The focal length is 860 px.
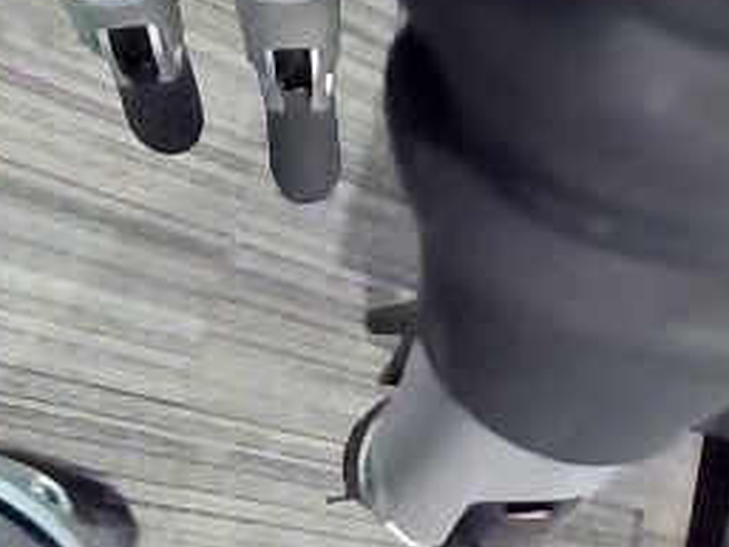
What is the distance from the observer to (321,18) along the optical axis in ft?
0.453

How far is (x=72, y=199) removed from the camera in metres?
0.556

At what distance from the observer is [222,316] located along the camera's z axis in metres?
0.598

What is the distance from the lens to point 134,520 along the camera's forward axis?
1.846ft

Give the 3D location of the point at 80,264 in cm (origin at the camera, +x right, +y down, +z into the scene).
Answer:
(-18.1, -0.4, 55.6)

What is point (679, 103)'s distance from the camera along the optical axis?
0.184 ft

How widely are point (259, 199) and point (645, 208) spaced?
56.5 cm

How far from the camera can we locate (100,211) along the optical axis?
0.564m

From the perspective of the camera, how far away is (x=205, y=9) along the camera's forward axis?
1.990ft

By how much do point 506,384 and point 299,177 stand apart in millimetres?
100

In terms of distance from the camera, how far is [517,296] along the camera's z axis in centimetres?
6.8

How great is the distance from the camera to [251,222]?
2.005 ft

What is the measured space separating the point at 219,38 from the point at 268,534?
348 millimetres

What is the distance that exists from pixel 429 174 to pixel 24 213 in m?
0.522

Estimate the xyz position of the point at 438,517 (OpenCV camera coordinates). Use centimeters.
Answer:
(0.7, 2.5, 8.5)

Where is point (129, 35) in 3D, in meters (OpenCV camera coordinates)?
(-0.040, -0.040, 0.151)

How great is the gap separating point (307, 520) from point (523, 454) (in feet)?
1.870
